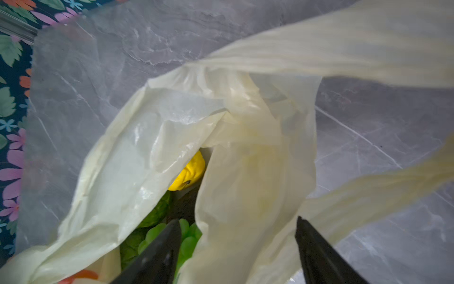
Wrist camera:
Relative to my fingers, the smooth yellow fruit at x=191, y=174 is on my left.
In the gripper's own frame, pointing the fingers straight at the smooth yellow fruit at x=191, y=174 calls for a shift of 6.1 cm left and 5.3 cm down.
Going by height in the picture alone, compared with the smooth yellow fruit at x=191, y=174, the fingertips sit lower.
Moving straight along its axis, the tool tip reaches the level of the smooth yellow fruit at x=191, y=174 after 11.5 cm.
